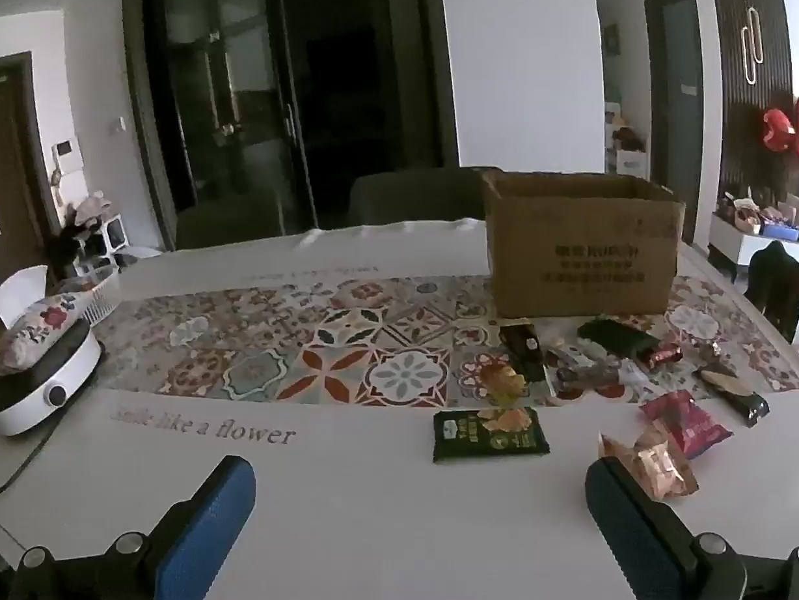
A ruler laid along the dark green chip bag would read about 89 millimetres.
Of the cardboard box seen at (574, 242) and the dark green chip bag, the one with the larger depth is the cardboard box.
